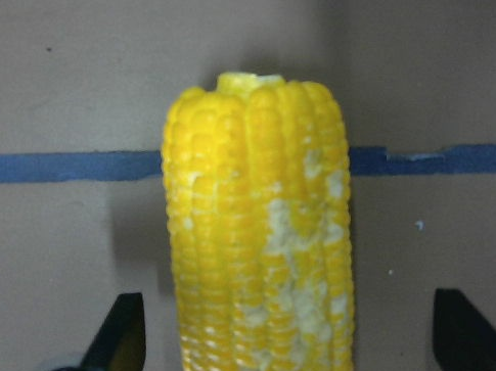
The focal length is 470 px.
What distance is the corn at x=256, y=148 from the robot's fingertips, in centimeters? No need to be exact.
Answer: 7 cm.
